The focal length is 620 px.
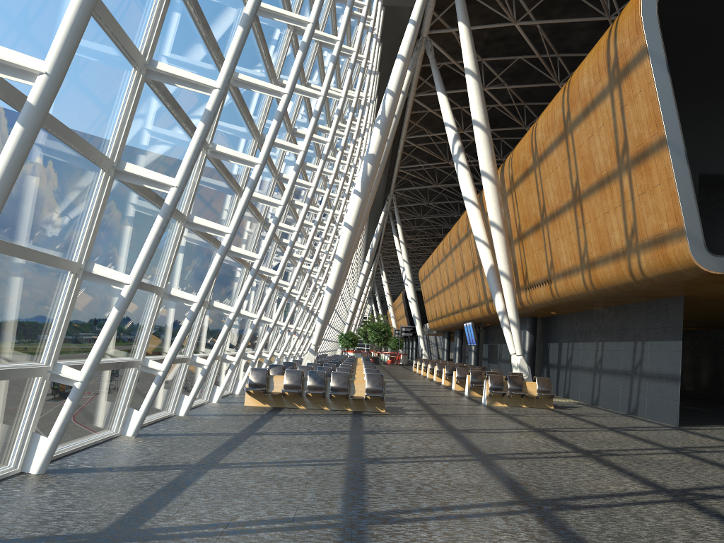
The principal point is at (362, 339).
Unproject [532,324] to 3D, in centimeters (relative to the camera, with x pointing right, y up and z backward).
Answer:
(691, 61, -2532)

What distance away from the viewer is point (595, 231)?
14.5 m

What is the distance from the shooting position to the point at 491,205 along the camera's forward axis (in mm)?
21067

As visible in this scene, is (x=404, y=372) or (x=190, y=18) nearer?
(x=190, y=18)

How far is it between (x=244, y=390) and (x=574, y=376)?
11.2m

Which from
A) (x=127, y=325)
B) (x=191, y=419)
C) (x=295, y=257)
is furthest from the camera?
(x=295, y=257)

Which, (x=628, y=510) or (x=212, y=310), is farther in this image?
(x=212, y=310)

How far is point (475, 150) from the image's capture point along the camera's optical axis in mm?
49925

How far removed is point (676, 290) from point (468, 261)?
1661 cm

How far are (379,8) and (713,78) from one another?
34.1 ft

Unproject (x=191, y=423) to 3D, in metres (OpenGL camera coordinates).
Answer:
(-2.97, -1.47, -10.85)

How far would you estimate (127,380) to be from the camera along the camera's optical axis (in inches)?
358

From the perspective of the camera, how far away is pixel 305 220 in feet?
65.9

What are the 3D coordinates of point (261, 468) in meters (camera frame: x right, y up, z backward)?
(-1.19, -1.52, -7.33)

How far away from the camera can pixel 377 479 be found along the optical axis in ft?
23.0

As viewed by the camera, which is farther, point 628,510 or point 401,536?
point 628,510

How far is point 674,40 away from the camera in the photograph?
1309 cm

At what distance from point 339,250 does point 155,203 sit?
1357cm

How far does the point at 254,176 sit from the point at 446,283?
29.2m

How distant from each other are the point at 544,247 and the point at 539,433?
26.5 feet

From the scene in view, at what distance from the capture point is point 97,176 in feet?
21.1

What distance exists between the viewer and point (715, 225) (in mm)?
18906

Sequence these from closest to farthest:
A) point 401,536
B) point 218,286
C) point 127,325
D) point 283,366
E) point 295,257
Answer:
point 401,536 < point 127,325 < point 218,286 < point 283,366 < point 295,257
